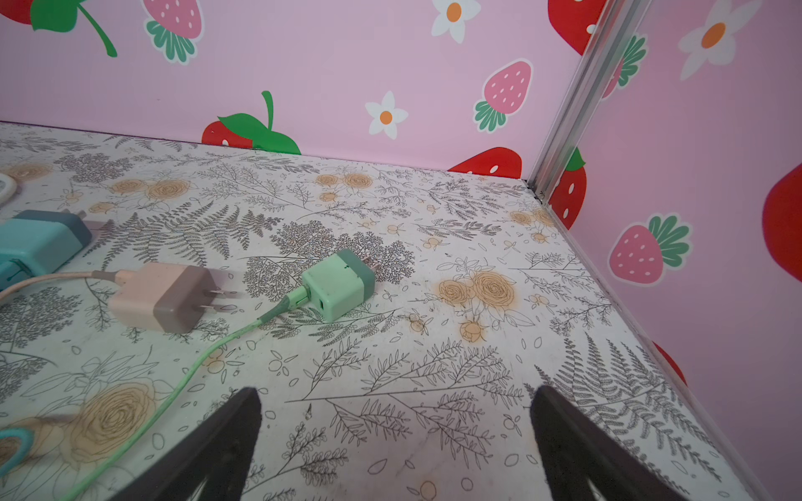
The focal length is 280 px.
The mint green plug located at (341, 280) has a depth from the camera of 219 millimetres.
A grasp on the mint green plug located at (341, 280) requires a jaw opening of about 51 millimetres.
